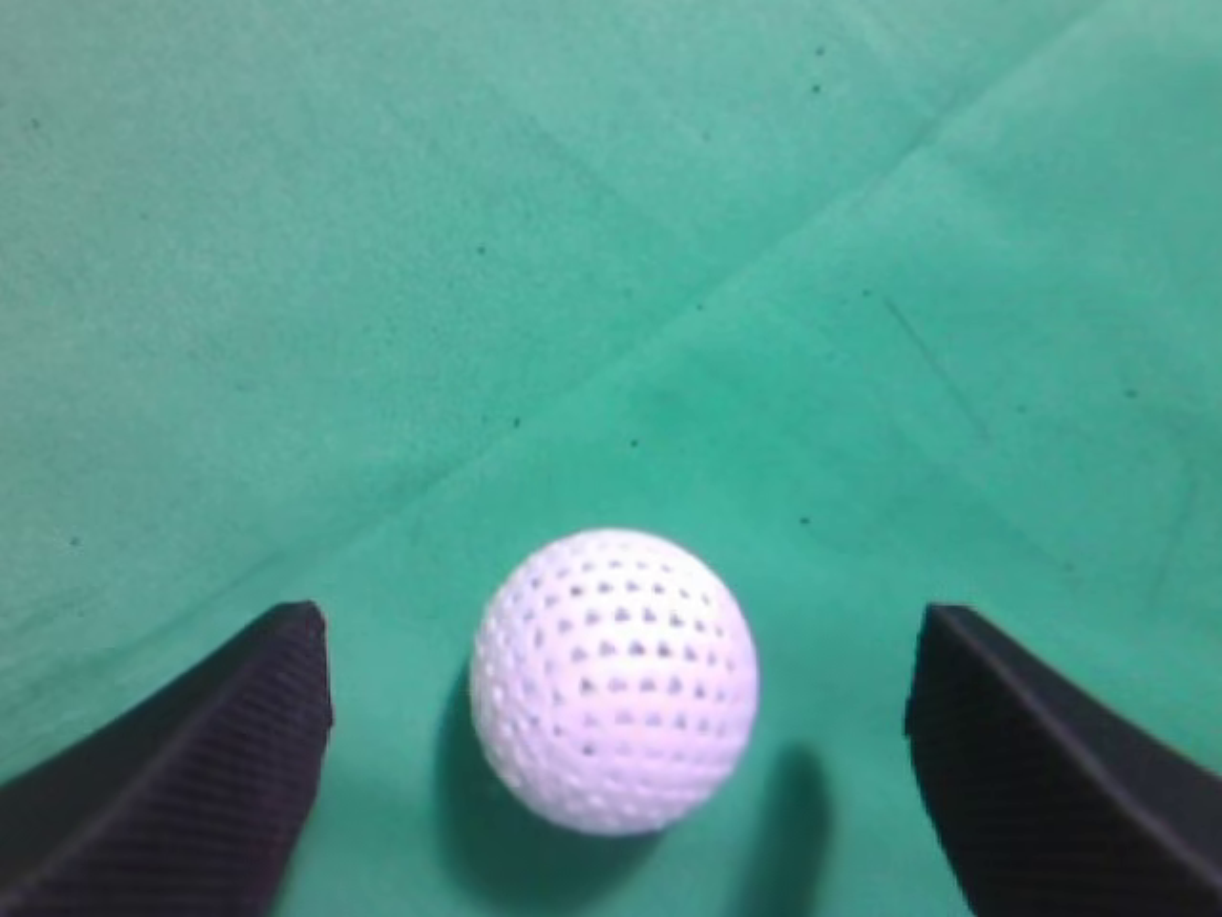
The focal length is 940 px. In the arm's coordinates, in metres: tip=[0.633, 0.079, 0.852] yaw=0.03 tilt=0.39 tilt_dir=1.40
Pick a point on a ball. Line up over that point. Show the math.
Ball: pixel (613, 679)
Going straight down, the gripper lands at: (628, 674)
Error right in the picture ≈ -0.002 m
Error up in the picture ≈ 0.001 m
Picture right, in the arm's axes = (cos(yaw), sin(yaw)) = (cos(0.03), sin(0.03)) = (1.000, 0.030)
Picture up, in the arm's axes = (-sin(yaw), cos(yaw)) = (-0.030, 1.000)
Move = error right * picture right + error up * picture up = -0.002 * (1.000, 0.030) + 0.001 * (-0.030, 1.000) = (-0.002, 0.001) m
New position = tip + move = (0.633, 0.079) + (-0.002, 0.001) = (0.631, 0.080) m
Length of the move = sqrt((-0.002)^2 + 0.001^2) = 0.002 m
Lined up before the move (within 0.02 m)? 0.002 < 0.02, so yes
